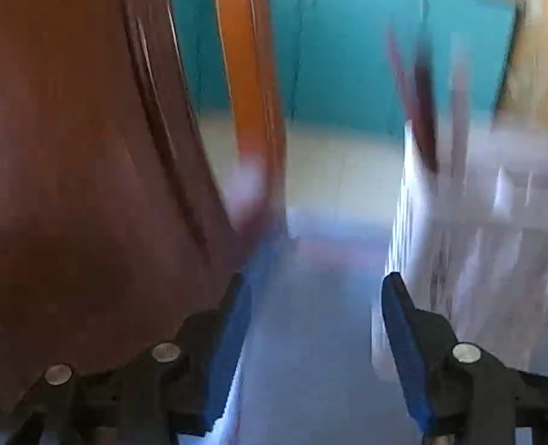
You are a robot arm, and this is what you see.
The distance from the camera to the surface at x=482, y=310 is 18.9 cm.
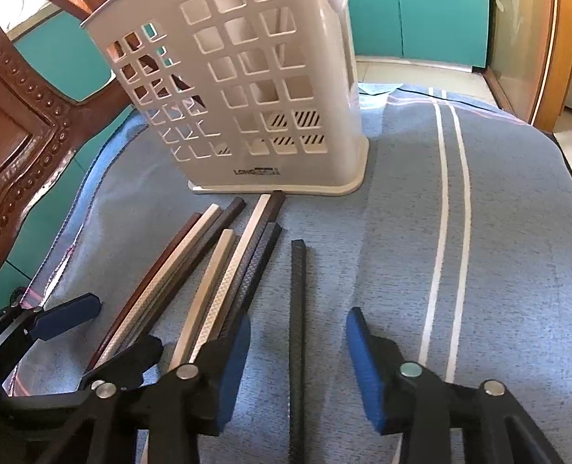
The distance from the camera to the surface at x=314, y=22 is 9.2 cm.
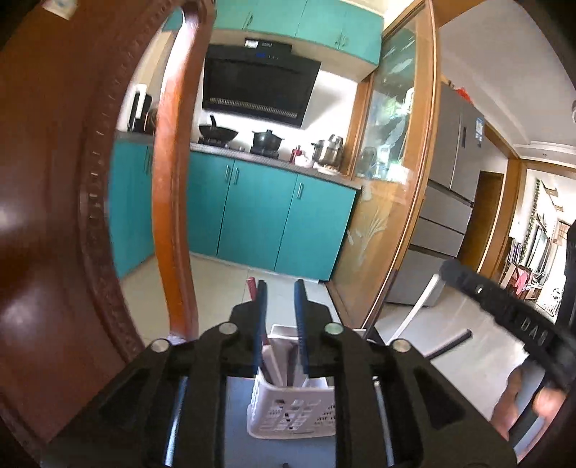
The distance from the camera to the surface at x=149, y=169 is 103.5 cm.
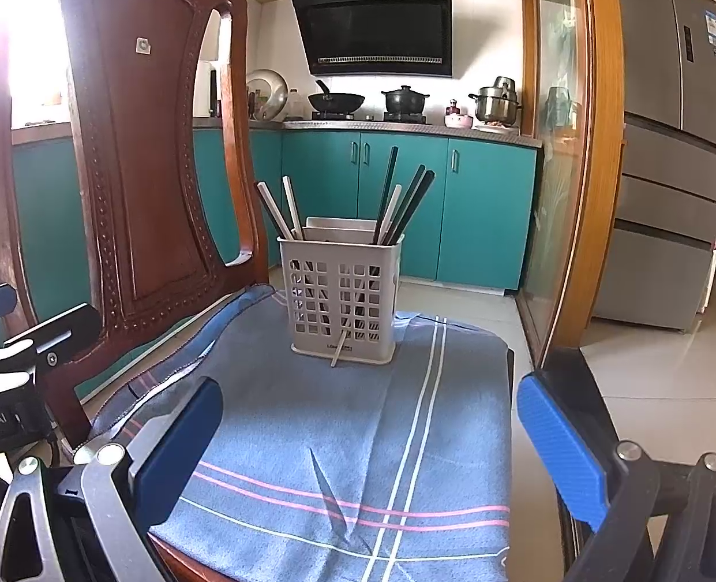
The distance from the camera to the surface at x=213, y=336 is 45.7 cm.
